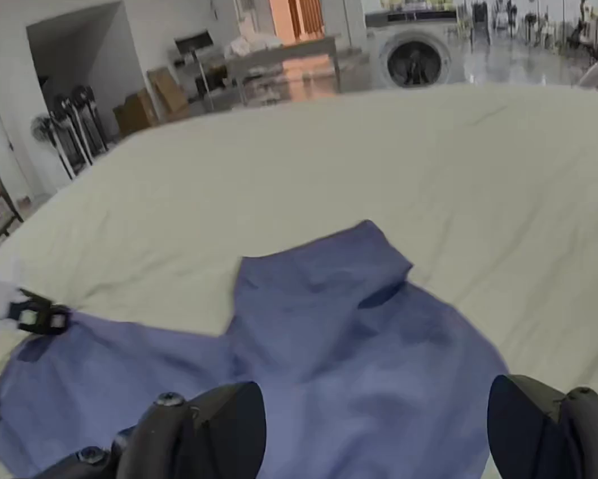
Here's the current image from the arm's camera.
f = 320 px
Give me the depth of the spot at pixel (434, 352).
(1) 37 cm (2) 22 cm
2
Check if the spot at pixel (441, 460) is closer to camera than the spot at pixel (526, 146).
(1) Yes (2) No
1
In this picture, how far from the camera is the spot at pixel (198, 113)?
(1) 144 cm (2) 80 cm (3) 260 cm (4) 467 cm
4
